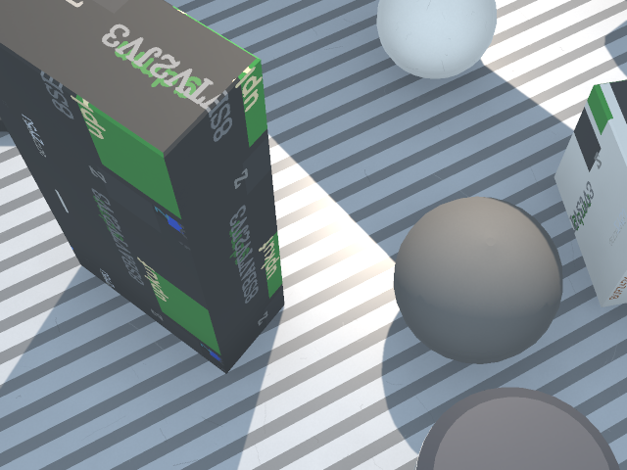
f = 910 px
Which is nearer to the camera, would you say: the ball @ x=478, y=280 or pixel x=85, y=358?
The ball @ x=478, y=280
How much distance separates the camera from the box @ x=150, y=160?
240 millimeters
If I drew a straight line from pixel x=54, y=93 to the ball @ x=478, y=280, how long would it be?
164 millimeters
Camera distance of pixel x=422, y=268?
342 millimeters
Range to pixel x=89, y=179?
292 millimeters
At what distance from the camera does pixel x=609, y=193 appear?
364 millimeters
